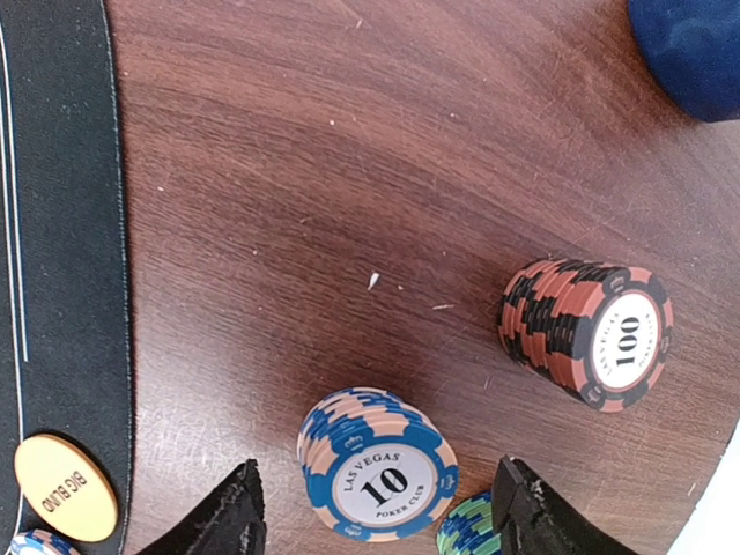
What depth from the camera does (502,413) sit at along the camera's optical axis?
12.8cm

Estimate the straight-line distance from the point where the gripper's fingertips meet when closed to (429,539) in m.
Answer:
0.065

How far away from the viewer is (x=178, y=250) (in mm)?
108

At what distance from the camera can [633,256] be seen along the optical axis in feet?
0.434

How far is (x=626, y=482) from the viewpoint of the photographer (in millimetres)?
144

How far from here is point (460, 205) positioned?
0.393ft

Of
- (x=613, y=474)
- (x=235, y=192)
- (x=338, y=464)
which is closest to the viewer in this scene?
(x=338, y=464)

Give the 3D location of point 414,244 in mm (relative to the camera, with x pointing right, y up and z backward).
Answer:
(12, 9, -119)

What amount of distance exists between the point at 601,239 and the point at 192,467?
16.8 cm

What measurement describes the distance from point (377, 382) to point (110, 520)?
0.117m

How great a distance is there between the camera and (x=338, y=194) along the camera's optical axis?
0.114 m

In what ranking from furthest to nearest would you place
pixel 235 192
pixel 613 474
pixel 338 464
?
pixel 613 474 → pixel 235 192 → pixel 338 464

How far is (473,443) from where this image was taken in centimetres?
12.8

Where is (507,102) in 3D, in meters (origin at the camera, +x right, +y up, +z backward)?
(0.045, 0.059, -0.120)

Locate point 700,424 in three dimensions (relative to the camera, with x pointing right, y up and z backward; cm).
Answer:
(17.5, -8.1, -15.1)

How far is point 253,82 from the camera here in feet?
0.351

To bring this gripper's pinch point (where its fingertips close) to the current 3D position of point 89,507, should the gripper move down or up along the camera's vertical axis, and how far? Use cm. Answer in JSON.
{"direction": "down", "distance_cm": 3.2}

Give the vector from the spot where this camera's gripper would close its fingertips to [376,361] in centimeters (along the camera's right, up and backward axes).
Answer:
(-0.1, 2.8, -2.8)

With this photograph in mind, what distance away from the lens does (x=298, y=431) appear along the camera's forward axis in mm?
118

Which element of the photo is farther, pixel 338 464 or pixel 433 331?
pixel 433 331

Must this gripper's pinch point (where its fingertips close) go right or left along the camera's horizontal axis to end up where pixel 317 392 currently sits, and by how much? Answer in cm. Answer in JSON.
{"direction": "left", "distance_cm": 2.0}

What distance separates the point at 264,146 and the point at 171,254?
0.141 ft

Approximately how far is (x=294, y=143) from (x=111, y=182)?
2.34 inches

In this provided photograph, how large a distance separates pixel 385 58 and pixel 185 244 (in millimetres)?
85

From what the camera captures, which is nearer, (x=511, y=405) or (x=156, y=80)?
(x=156, y=80)

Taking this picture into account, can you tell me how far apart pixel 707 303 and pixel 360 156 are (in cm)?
17.5
